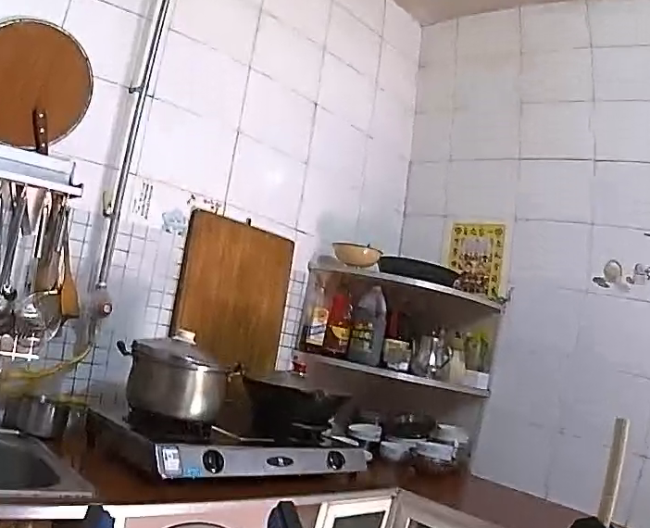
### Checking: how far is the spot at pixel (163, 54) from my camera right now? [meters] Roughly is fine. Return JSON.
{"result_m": 1.62}

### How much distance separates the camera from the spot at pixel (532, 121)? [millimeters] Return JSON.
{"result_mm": 2200}

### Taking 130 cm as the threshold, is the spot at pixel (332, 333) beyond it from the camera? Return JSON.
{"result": true}

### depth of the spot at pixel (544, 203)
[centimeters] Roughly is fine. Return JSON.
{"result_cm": 210}

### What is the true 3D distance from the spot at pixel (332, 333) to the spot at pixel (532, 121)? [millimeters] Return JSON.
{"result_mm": 1198}

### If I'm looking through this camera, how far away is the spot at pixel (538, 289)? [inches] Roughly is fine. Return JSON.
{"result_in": 80}

